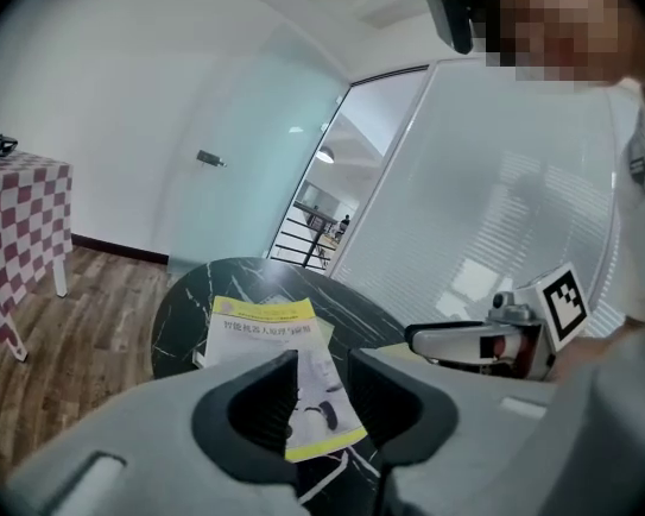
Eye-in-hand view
Compare point (261, 247) with point (454, 314): which one is closer to the camera?
point (454, 314)
Can you measure point (360, 183) to the white book at (257, 333)? (in m)
If something is missing from the image, reply 'None'.
2.84 m
Measured from the camera, is point (305, 352) farther than point (307, 126)? Return a boolean.
false
